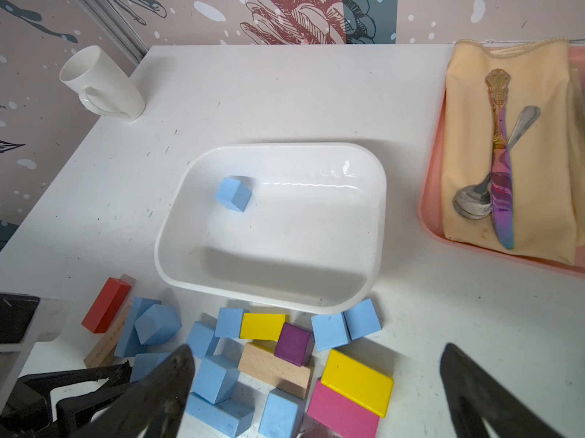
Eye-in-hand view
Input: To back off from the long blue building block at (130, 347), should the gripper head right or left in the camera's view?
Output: right
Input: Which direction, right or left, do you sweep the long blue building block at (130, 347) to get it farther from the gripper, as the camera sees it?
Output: left
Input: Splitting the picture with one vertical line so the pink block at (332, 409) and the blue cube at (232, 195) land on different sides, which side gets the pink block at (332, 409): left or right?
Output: right
